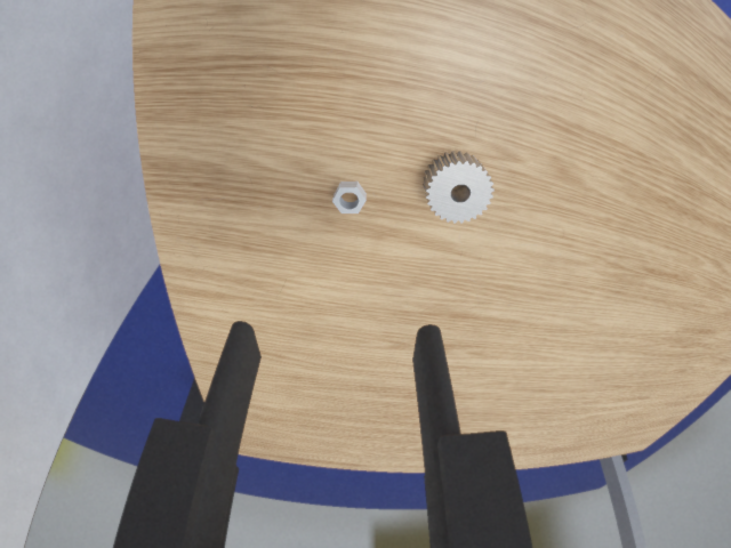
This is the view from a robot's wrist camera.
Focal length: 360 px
Question: Tell me how far the end effector's fingertips are from the nut. I need it in mm.
Answer: 128

Question: Teleop check — nudging the hand 90 mm forward, would it still be short of the gear? Answer yes or no.
Answer: Yes

Question: Lateral offset, tool tip to pixel column 258, row 50, in mm?
Answer: left by 52

Question: Which side of the fingers is the gear on, and how far over, in mm?
Answer: right by 75

Question: How much more must the gripper move forward for its fingers to be level with pixel column 455, row 199, in mm?
Answer: 115

Question: From the jaws, how far left or right is pixel column 170, row 51, in mm?
Answer: left by 111

Question: Is the tool tip left of pixel column 455, row 199? Answer yes or no.
Answer: Yes

